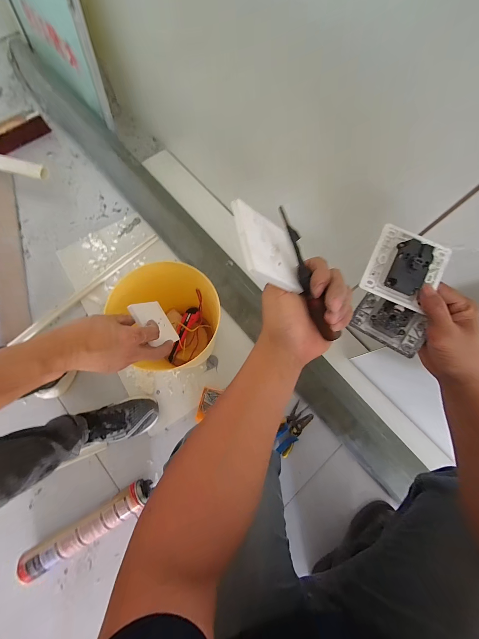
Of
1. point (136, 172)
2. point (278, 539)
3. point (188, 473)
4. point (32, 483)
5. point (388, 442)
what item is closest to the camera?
point (188, 473)

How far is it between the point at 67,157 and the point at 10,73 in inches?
19.25

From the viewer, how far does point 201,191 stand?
2.626 ft

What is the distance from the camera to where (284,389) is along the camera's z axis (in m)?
0.268

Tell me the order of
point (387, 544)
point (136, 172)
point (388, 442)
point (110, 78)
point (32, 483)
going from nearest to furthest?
point (387, 544)
point (32, 483)
point (388, 442)
point (136, 172)
point (110, 78)

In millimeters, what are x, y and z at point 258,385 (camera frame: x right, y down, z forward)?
(21, 72, 263)

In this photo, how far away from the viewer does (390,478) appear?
1.928 feet

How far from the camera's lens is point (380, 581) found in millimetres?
363

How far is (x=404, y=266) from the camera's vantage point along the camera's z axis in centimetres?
27.8

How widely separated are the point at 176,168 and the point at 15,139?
56.8 centimetres

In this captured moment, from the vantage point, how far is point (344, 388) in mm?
638

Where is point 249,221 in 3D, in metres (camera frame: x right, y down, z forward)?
(0.010, -0.099, 0.244)

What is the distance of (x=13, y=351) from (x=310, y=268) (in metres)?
0.312

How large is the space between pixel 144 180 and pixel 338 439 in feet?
3.113

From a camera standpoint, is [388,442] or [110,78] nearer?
[388,442]

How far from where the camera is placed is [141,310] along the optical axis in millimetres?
394

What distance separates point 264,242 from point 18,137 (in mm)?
1131

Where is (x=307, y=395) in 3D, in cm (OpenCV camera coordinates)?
(18.7, 20.8, 66.2)

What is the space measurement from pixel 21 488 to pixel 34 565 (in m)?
0.286

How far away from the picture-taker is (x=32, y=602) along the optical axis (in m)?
0.558

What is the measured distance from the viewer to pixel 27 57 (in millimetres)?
849

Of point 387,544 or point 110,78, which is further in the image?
point 110,78

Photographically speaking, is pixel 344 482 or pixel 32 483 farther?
pixel 344 482
